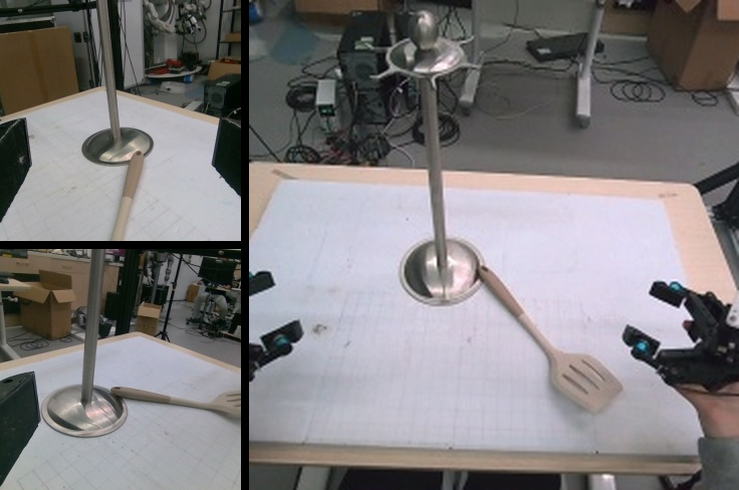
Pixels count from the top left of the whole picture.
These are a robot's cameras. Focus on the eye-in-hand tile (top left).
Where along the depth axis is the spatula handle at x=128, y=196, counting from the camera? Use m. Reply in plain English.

I'd say 0.31 meters.

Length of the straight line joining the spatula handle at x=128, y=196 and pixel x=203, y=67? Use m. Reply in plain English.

Somewhere around 3.17 meters.

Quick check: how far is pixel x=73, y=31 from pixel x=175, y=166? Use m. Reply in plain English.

~2.35 meters

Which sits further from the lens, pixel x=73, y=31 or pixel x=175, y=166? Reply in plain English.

Looks like pixel x=73, y=31.

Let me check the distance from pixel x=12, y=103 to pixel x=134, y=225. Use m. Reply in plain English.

Close to 1.97 meters.

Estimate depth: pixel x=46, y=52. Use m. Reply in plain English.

Around 1.97 meters.

